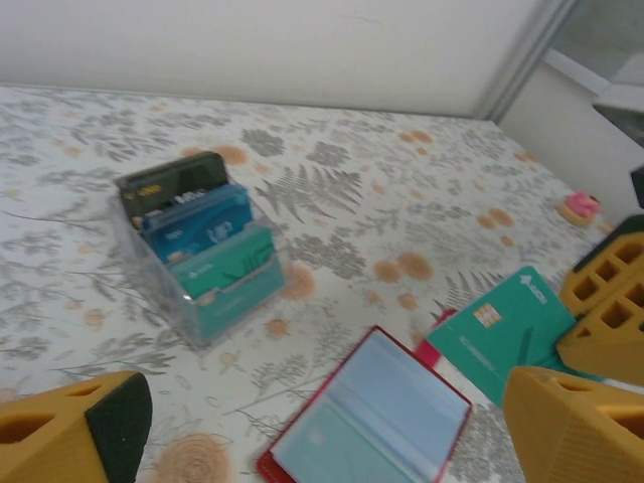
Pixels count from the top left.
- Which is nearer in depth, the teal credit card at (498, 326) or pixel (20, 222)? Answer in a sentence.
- Of the teal credit card at (498, 326) and pixel (20, 222), the one in front from the camera's view is the teal credit card at (498, 326).
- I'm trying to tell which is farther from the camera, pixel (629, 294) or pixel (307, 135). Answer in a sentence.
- Of pixel (629, 294) and pixel (307, 135), the one sitting further away is pixel (307, 135).
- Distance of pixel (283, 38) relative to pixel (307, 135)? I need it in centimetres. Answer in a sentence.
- The distance separating pixel (307, 135) and pixel (283, 38) is roughly 16.5 cm.
